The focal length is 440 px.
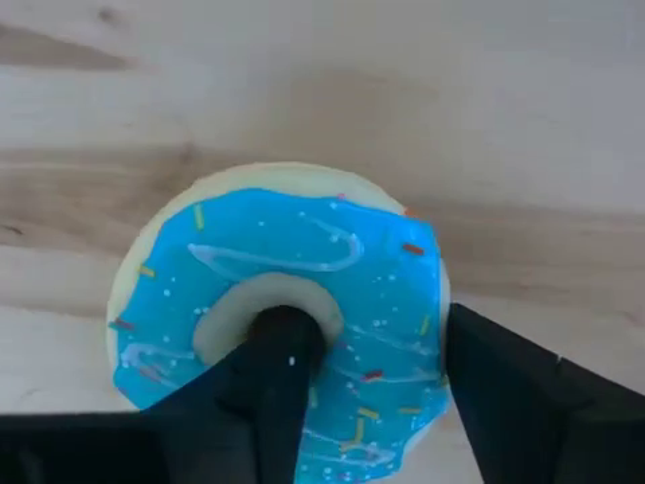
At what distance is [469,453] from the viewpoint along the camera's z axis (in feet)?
0.43

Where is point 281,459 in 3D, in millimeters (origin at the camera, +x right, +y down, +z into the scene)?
(-7, 37, 75)

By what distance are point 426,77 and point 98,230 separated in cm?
9.4

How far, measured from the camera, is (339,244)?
0.09 metres

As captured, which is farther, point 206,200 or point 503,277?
point 503,277

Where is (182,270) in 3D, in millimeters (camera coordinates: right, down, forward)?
(-28, 6, 89)

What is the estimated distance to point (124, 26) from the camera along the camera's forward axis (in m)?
0.11

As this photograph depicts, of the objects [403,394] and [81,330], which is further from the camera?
[81,330]

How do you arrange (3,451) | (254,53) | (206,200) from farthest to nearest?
(254,53), (206,200), (3,451)

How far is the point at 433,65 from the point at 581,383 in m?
0.08

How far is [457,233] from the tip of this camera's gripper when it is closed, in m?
0.03

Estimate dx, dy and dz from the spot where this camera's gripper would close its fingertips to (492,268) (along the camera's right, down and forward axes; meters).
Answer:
(0.033, -0.012, 0.009)

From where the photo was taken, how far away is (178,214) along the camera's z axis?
0.287 ft

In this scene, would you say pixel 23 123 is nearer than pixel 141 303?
No

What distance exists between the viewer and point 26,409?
0.13 m

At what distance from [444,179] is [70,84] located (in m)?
0.10

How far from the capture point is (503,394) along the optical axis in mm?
74

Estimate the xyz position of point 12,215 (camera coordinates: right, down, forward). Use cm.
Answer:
(-8.3, -0.7, 11.8)

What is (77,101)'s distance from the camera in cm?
11.1

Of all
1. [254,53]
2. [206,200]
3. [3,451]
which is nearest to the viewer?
[3,451]

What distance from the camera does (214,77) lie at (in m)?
0.11

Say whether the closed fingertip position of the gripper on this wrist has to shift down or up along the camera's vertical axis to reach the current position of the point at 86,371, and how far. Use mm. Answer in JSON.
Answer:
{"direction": "down", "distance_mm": 19}

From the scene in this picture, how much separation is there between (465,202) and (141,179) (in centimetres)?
8.5

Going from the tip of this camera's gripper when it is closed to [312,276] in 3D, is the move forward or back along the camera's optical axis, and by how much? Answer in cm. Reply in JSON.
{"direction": "back", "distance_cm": 2.0}

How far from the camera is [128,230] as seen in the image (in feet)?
0.39

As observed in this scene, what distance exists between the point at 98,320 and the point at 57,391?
0.03 m
